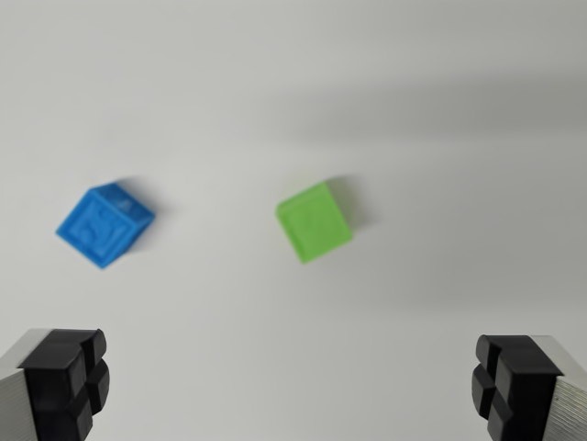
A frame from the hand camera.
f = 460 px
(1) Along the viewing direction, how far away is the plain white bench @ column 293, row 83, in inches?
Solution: 17.7 inches
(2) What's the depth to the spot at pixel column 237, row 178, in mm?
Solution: 465 millimetres
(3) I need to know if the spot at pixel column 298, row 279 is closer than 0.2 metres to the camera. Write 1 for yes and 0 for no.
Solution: 0
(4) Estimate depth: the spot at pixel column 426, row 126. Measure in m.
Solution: 0.455 metres
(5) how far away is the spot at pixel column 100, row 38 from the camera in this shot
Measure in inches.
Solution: 17.5 inches
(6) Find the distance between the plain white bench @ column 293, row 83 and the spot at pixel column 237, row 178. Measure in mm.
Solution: 108 millimetres
